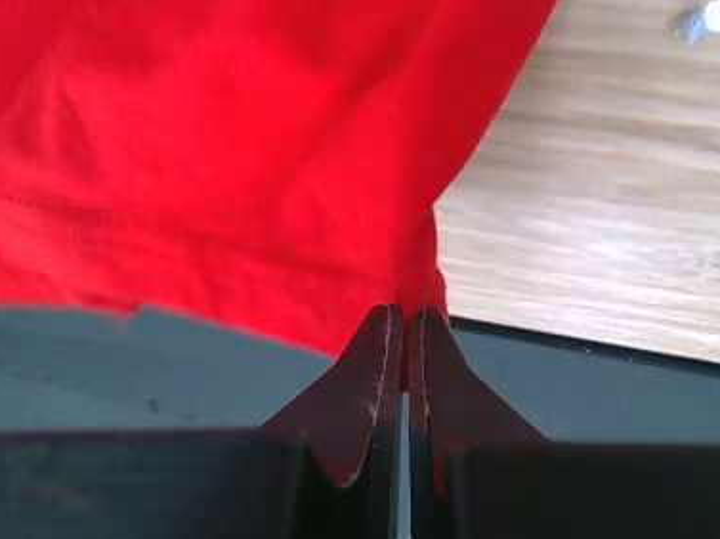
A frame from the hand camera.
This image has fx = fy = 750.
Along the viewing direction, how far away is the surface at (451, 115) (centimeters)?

17.2

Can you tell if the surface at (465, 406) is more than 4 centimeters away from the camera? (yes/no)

Yes.

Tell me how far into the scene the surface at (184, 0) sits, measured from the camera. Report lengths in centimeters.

19.6

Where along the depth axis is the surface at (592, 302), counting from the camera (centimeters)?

21.0

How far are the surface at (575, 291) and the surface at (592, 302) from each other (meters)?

0.006

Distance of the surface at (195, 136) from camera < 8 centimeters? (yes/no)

No.

